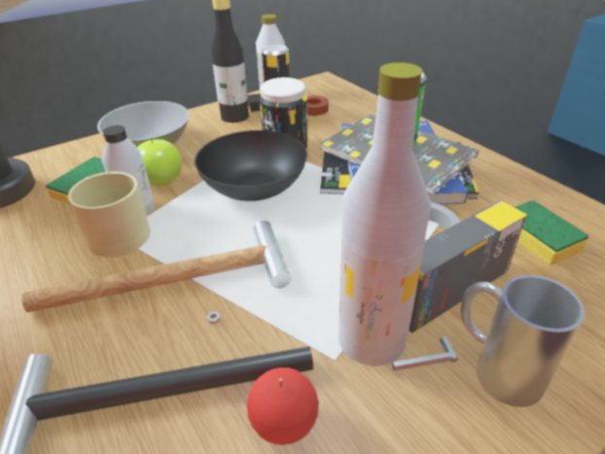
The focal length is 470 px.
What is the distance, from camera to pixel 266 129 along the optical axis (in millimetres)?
811

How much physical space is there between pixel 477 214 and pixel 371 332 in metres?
0.200

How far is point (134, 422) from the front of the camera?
1.477 ft

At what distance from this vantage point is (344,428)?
0.441 meters

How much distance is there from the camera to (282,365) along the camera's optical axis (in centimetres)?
47.1

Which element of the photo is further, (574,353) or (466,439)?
(574,353)

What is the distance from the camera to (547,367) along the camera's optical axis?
41.4 centimetres

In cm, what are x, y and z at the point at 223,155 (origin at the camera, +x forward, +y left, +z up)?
(78.7, 13.3, 12.0)

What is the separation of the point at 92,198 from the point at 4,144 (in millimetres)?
2014

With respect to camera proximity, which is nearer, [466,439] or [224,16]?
[466,439]

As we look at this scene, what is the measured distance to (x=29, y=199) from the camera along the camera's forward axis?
0.753 metres

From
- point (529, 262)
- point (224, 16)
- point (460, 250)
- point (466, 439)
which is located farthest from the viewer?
point (224, 16)

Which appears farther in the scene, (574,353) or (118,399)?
(574,353)

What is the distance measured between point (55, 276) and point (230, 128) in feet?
1.498

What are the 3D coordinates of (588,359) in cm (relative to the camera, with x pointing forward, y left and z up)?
(49.4, -30.4, -14.1)

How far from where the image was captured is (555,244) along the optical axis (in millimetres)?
595

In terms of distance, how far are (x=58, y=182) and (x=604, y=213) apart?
0.844 meters

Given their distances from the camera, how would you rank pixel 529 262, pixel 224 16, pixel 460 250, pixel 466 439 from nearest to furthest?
1. pixel 466 439
2. pixel 460 250
3. pixel 529 262
4. pixel 224 16

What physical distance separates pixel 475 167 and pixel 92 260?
2.051 feet

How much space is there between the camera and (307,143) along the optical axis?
85.4cm

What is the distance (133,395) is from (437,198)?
48.4 centimetres

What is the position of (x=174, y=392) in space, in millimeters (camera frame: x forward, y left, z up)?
(458, 126, -162)

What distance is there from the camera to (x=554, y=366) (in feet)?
1.372
